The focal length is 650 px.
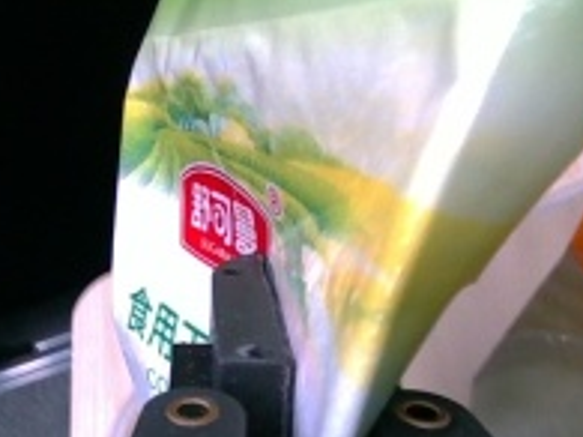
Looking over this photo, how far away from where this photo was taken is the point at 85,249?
0.997 m

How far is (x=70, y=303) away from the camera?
107.3 cm

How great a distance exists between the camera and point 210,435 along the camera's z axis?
6.5 cm

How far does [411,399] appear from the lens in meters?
0.077

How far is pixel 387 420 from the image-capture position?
0.239ft

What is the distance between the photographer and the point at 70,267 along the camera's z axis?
101.3cm

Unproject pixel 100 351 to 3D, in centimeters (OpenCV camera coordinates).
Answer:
(-9.5, 6.6, 31.1)

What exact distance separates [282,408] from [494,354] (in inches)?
4.63

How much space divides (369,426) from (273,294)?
0.030 metres

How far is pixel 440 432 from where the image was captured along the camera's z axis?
7.1cm

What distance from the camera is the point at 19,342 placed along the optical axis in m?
1.138

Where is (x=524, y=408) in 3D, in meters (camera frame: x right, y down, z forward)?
(0.057, 0.047, 0.167)

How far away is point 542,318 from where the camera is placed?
16.9 centimetres

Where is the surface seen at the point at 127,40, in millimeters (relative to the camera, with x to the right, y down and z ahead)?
(-207, -223, 808)
